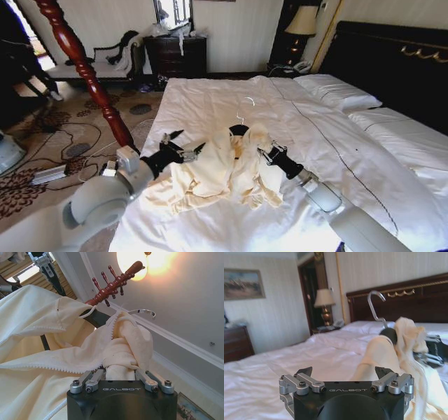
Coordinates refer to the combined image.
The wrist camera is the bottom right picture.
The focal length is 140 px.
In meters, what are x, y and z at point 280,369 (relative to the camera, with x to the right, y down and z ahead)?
(-0.446, 0.254, 1.096)

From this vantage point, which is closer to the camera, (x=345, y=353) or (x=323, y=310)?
(x=345, y=353)

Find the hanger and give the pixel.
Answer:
(389, 334)

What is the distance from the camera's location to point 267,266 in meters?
3.206

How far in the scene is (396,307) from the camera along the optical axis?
189.8 centimetres

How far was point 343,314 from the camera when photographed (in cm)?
278.0

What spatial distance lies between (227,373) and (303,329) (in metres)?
2.869

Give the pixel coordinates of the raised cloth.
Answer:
(406,334)

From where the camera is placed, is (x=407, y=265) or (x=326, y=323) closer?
(x=407, y=265)

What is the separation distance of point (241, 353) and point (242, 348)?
0.086m

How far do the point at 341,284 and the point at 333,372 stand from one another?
212.0cm

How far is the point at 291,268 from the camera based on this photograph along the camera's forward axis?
3.577m

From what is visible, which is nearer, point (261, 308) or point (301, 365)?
point (301, 365)

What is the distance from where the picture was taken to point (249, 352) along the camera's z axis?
2727 millimetres

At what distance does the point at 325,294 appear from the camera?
2.645 meters

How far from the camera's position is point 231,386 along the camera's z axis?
36.56 inches

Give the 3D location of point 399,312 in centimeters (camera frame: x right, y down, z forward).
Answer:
(85.5, -35.6, 188.4)

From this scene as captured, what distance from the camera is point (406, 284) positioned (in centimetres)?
171.1

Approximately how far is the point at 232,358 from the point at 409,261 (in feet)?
10.675
